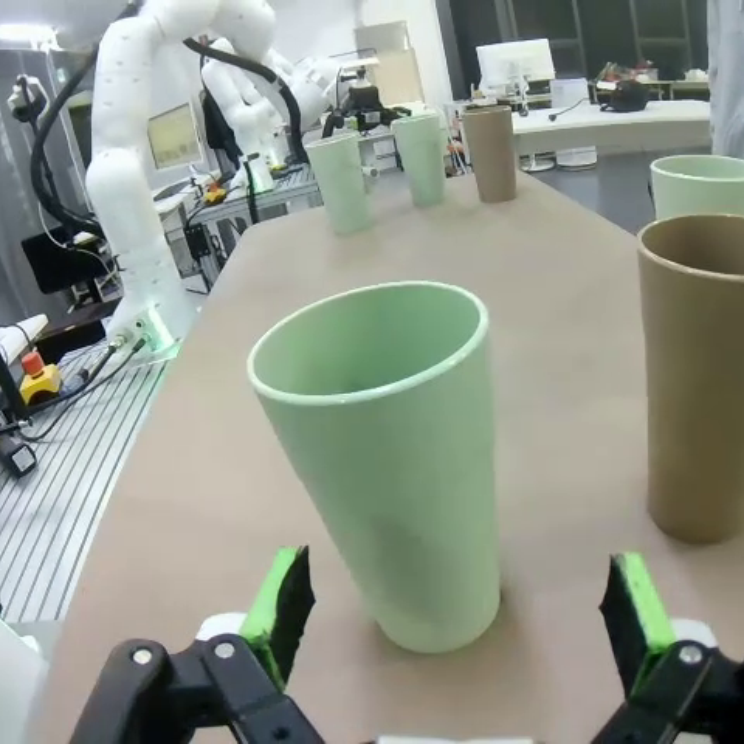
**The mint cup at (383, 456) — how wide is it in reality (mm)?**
74 millimetres.

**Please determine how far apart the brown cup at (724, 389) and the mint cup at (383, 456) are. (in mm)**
149 millimetres.

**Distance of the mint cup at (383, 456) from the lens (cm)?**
17.5 centimetres.

